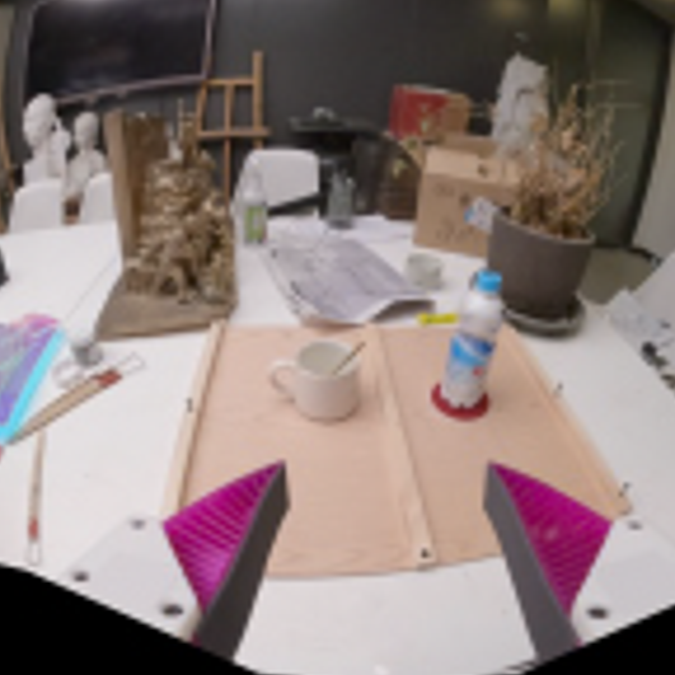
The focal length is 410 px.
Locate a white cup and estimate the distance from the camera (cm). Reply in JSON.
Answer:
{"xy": [321, 382], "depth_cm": 51.4}

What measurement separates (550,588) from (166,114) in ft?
9.287

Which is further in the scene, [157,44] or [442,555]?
[157,44]

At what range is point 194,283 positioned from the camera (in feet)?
2.464

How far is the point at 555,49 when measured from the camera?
2290 millimetres

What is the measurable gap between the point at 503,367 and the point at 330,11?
2.452 m

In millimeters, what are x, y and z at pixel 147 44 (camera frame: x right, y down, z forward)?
(-1263, -1757, 1817)

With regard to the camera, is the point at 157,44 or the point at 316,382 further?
the point at 157,44

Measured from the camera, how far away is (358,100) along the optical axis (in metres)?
2.304

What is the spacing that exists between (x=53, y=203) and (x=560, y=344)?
223.2cm

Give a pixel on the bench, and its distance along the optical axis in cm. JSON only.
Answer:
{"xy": [663, 452], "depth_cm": 48.0}

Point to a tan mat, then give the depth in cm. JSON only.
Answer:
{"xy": [382, 475], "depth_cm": 48.1}

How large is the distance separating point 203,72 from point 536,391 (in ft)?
8.097

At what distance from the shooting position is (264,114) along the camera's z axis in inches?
90.00

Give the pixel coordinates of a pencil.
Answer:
[35,489]

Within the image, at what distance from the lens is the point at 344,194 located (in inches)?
44.05

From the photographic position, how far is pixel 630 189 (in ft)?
10.177

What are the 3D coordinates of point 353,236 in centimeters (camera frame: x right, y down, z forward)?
(4.3, -28.4, 113.6)

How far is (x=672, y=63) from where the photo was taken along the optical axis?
7.382 feet

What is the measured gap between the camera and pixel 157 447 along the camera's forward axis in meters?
0.494

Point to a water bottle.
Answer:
(466,344)

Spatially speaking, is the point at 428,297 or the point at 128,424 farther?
the point at 428,297

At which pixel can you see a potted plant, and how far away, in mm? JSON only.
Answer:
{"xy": [550, 260], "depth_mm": 682}
